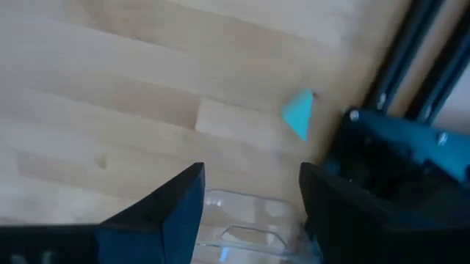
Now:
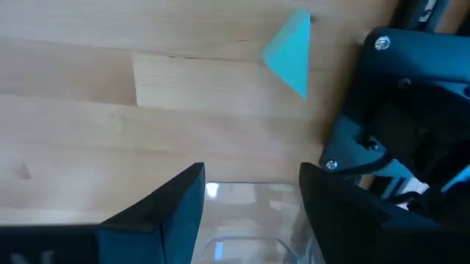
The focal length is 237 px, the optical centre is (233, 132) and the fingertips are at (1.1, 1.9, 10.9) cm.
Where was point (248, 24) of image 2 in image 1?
[275, 92]
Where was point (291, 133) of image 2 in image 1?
[293, 164]
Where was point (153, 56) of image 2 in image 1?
[214, 101]
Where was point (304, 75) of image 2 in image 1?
[306, 128]
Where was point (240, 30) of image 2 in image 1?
[270, 95]
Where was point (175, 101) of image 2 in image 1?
[220, 131]
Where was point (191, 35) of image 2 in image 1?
[239, 93]
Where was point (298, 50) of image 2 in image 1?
[303, 113]
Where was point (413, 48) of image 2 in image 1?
[373, 122]
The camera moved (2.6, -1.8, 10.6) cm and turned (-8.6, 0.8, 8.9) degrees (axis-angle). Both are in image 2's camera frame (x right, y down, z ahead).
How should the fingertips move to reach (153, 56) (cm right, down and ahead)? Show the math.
Same point in image 1: (214, 101)
Lens distortion: small
With the camera's turn undone = (214, 101) rotated by (8.6, -0.8, -8.9) degrees = (203, 68)
Disparity in x = 203 − 153 = 50 px
Pixels from centre = 203 − 233 = -30 px
Depth = (focal length × move right − pixels from centre × move ahead) / disparity = (237 × 2.6 − (-30) × 10.6) / 50 = (616.2 − (-318)) / 50 = 934.2 / 50 = 18.7 cm
Right of the camera = (x − centre x) × depth / focal length = (153 − 233) × 18.7 / 237 = -6.3 cm
Down from the camera = (y − centre y) × depth / focal length = (56 − 132) × 18.7 / 237 = -6.0 cm
Offset = (right, down, depth) − fingertips = (-6.3, -6.0, 18.7) − (1.1, 1.9, 10.9) = (-7.4, -7.9, 7.8) cm
Would the fingertips close on that exact spot? no
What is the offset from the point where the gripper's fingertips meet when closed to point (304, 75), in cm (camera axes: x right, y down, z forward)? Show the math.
Same point in image 1: (306, 128)
Lens distortion: small
With the camera's turn undone = (306, 128) rotated by (8.6, -0.8, -8.9) degrees = (299, 81)
Disparity in y = 81 − 75 = 6 px, too small to triangulate
Depth by eye ≈ 16.9 cm
Right of the camera = (x − centre x) × depth / focal length = (304 − 233) × 16.9 / 237 = 5.1 cm
Down from the camera = (y − centre y) × depth / focal length = (75 − 132) × 16.9 / 237 = -4.1 cm
Offset = (right, down, depth) − fingertips = (5.1, -4.1, 16.9) − (1.1, 1.9, 10.9) = (4.0, -6.0, 6.0) cm
Would the fingertips close on that exact spot? no
